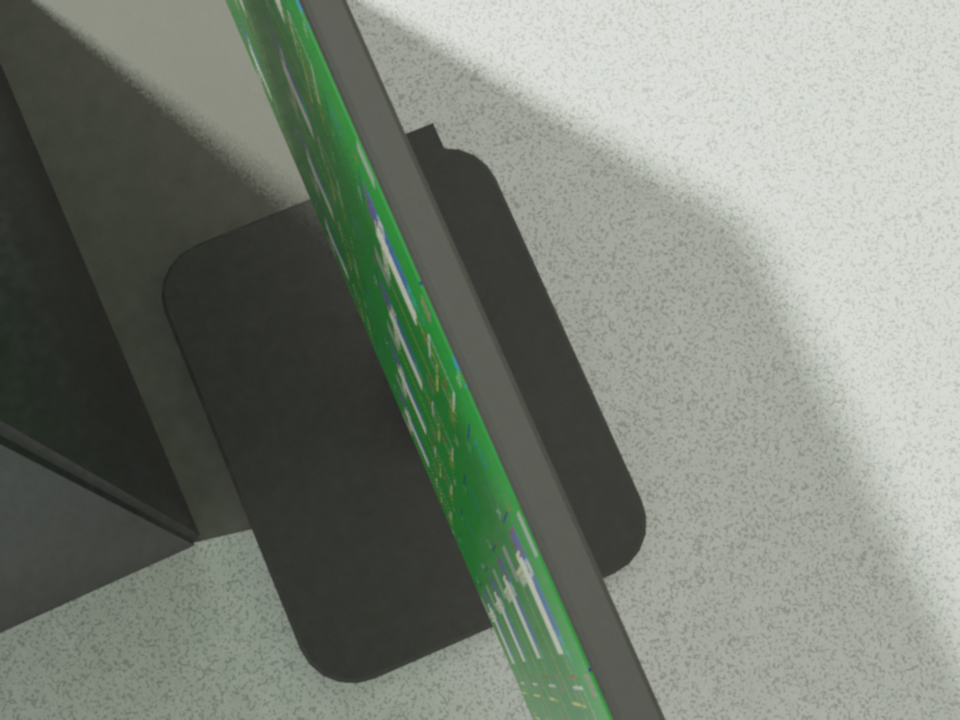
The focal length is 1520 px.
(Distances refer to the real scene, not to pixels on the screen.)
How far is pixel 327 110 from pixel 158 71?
43.3 cm

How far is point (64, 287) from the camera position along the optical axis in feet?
2.03

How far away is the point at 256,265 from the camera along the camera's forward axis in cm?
72.1

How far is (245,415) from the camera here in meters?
0.71

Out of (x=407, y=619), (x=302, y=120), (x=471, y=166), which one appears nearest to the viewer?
(x=302, y=120)

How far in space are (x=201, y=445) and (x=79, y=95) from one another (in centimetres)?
18.5

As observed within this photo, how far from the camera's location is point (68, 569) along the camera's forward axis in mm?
616

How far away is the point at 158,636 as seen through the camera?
69.5cm

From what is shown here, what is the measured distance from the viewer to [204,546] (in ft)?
2.31

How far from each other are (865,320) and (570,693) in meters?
0.43

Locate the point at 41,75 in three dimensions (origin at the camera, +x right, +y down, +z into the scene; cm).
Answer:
(-21.5, -14.0, 74.8)

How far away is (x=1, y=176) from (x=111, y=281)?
0.490 feet

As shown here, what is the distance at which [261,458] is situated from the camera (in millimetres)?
702

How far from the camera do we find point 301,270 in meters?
0.72

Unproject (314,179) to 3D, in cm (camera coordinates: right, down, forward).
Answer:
(-5.8, -6.3, 53.5)

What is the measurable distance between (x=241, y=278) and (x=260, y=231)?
2.5 cm

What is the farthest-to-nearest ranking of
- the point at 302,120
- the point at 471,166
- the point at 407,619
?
the point at 471,166, the point at 407,619, the point at 302,120

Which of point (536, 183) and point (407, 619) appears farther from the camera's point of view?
point (536, 183)

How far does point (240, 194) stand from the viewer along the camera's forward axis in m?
0.74

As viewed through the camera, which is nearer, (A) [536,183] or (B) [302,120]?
(B) [302,120]

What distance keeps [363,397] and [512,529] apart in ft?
1.30

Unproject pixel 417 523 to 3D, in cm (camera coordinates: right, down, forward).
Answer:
(-2.9, 7.5, 69.7)

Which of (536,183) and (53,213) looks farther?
(536,183)
